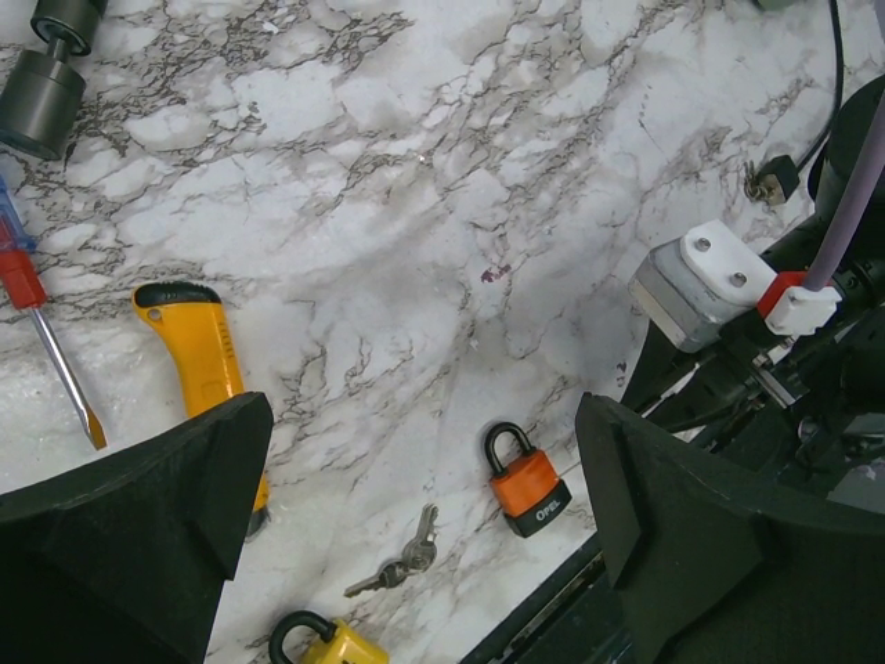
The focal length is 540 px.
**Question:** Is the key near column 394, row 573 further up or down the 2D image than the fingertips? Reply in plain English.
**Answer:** The key near column 394, row 573 is further down in the 2D image.

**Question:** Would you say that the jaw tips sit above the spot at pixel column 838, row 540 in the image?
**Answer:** Yes.

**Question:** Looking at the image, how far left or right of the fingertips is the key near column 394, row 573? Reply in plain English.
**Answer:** The lateral move that lines the hand up with the key near column 394, row 573 is 2.6 cm left.

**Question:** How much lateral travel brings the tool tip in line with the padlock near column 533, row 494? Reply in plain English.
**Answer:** The sideways correction needed to align the end effector with the padlock near column 533, row 494 is 6.3 cm right.

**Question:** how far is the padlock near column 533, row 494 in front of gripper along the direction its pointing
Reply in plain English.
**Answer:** The axial distance from the jaws to the padlock near column 533, row 494 is 6.8 cm.

